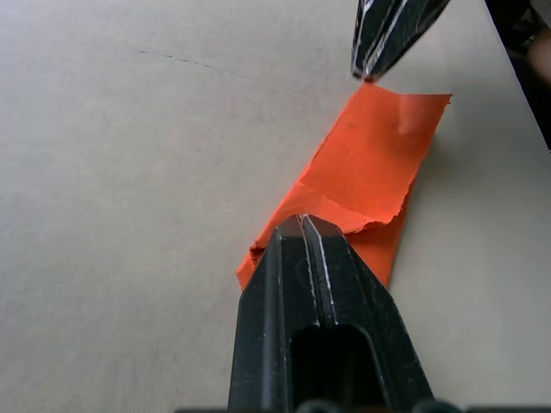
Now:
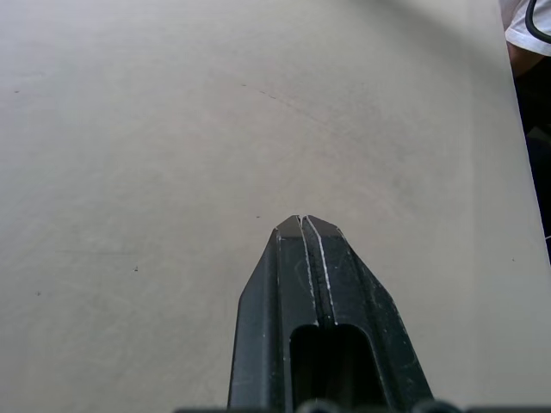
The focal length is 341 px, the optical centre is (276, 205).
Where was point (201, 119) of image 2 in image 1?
[83, 107]
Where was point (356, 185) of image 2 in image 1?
[310, 150]
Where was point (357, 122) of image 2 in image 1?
[300, 70]
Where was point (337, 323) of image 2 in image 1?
on the gripper
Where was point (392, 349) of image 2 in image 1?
on the gripper
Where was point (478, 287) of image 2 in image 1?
[491, 250]
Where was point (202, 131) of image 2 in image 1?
[85, 123]
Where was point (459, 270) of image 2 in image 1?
[462, 233]
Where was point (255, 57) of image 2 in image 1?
[155, 14]
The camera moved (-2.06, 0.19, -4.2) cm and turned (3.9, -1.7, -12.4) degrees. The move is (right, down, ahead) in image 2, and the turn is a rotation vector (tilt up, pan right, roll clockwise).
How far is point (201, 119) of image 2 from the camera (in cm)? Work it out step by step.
In image 1: (83, 107)
Lens distortion: small
With the camera's turn undone = (83, 107) rotated by (-3.9, 1.7, 12.4) degrees = (122, 96)
Disparity in x = 122 − 201 = -79 px
Pixels from centre = 122 − 276 = -154 px
Depth = (focal length × move right − pixels from centre × move ahead) / disparity = (341 × (-2.06) − (-154) × (-4.2)) / (-79) = (-702.46 − 646.8) / (-79) = -1349.26 / (-79) = 17.1 cm
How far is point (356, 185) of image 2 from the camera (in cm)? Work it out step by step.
In image 1: (310, 150)
Lens distortion: small
With the camera's turn undone = (310, 150) rotated by (-3.9, 1.7, 12.4) degrees = (328, 183)
Disparity in x = 328 − 356 = -28 px
Pixels from centre = 328 − 276 = 52 px
Depth = (focal length × move right − pixels from centre × move ahead) / disparity = (341 × (-2.06) − 52 × (-4.2)) / (-28) = (-702.46 − (-218.4)) / (-28) = -484.06 / (-28) = 17.3 cm
